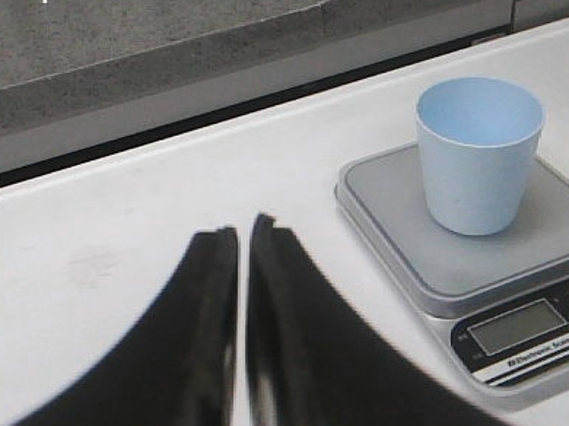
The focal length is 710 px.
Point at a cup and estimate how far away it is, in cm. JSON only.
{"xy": [479, 124], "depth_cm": 47.5}
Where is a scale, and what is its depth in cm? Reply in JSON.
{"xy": [540, 304], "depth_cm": 43.6}
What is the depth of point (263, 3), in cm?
65.6
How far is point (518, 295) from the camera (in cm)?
44.3
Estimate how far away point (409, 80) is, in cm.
69.6
